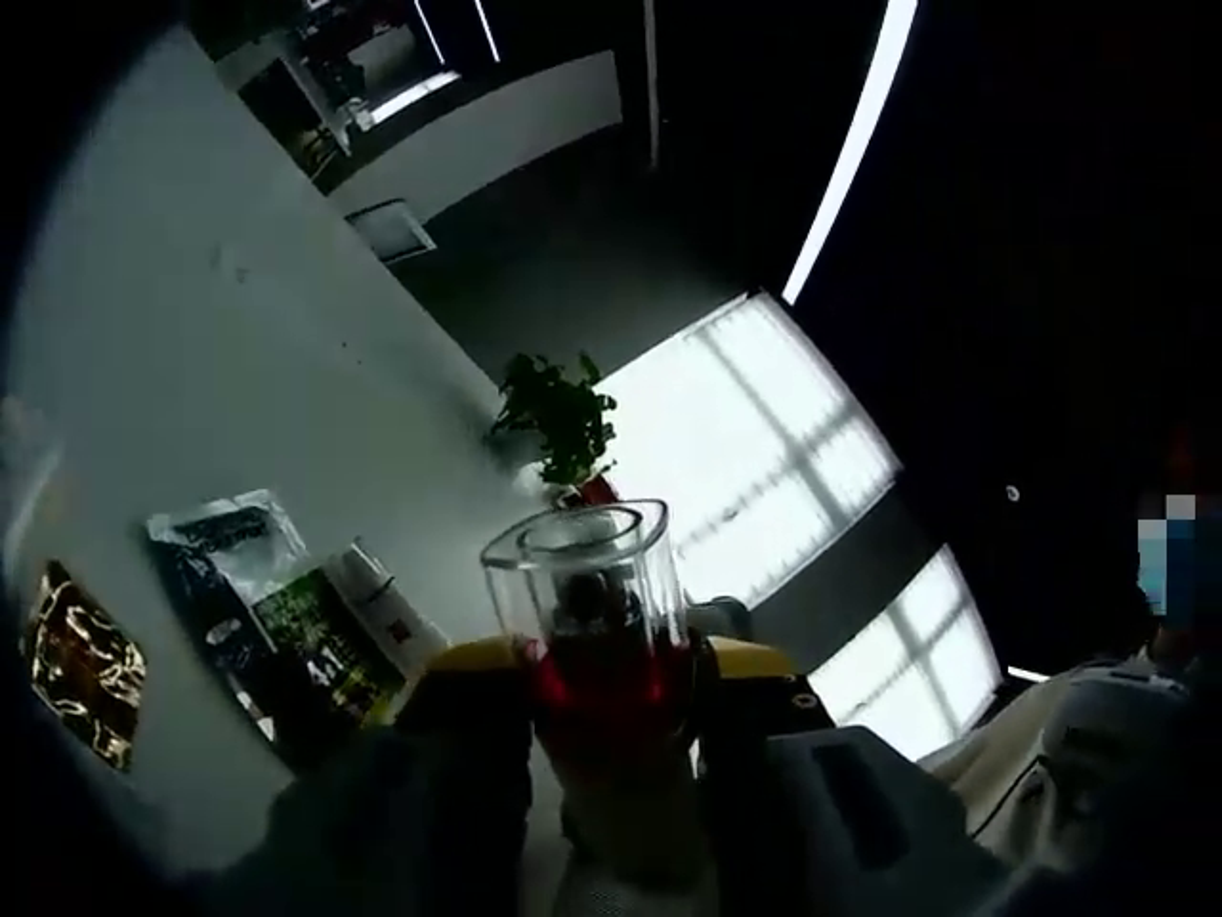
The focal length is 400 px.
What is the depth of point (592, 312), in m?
2.688
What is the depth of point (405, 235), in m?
0.999
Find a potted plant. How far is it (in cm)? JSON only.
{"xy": [554, 409], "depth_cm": 99.9}
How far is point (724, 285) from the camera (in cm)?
272.2
